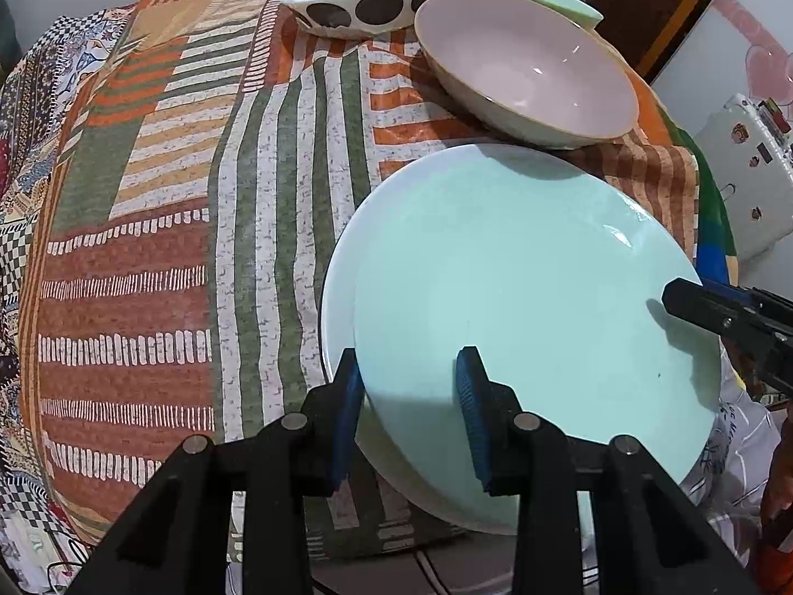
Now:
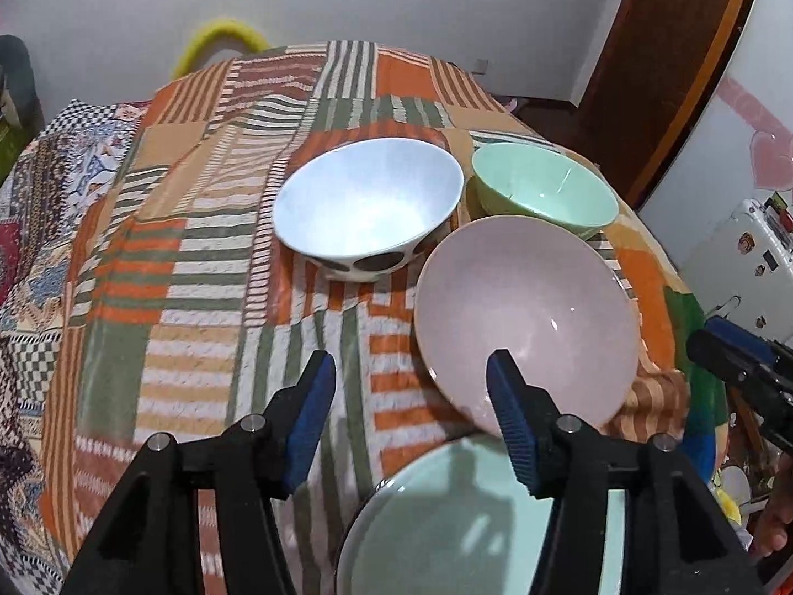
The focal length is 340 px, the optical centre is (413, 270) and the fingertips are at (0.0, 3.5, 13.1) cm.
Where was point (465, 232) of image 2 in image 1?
out of view
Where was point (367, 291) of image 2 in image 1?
[367, 39]
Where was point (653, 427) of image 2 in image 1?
[667, 204]
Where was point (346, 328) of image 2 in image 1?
[346, 61]
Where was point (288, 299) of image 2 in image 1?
[288, 67]
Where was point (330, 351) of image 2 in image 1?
[330, 87]
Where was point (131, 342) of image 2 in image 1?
[122, 135]
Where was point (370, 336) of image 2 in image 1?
[370, 64]
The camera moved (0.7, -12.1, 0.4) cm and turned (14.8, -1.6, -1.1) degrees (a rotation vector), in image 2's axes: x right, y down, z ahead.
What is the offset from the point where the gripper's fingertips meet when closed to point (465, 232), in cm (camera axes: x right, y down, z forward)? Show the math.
Same point in image 1: out of view, so can't triangulate
Depth by eye ~ 22.3 cm
Right of the camera = (x - centre x) * depth / focal length = (465 - 413) * 22.3 / 340 = 3.4 cm
Down from the camera = (y - centre y) * depth / focal length = (232 - 270) * 22.3 / 340 = -2.5 cm
Offset = (right, down, depth) - fingertips = (3.4, -2.5, 22.3) - (0.0, 3.5, 13.1) = (3.4, -6.0, 9.2) cm
If I closed now, would that point be between the fingertips? no
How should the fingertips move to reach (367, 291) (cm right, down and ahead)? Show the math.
Same point in image 1: (367, 39)
Lens distortion: too large to triangulate
Depth by eye ~ 23.1 cm
Right of the camera = (x - centre x) * depth / focal length = (367 - 413) * 23.1 / 340 = -3.1 cm
Down from the camera = (y - centre y) * depth / focal length = (291 - 270) * 23.1 / 340 = 1.4 cm
Offset = (right, down, depth) - fingertips = (-3.1, 1.4, 23.1) - (0.0, 3.5, 13.1) = (-3.1, -2.1, 10.0) cm
If I closed now, would that point be between the fingertips? no
